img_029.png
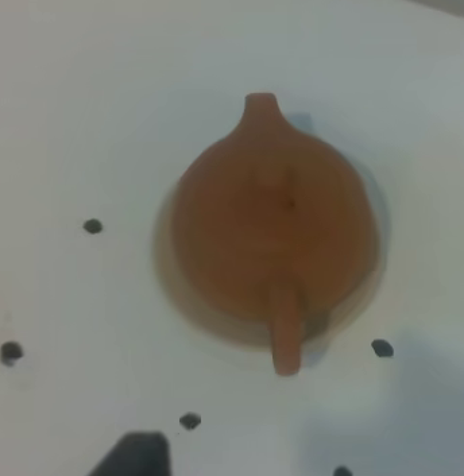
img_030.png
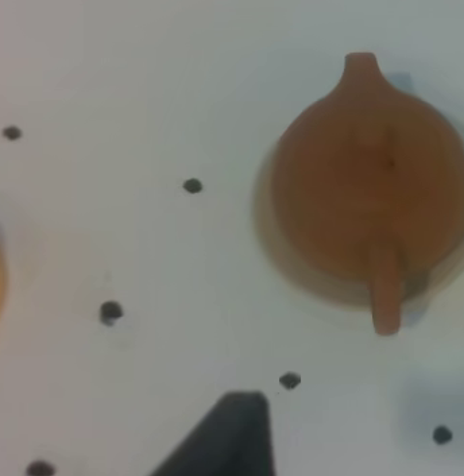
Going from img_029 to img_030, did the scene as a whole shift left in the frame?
No.
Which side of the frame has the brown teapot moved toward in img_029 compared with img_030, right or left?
Left.
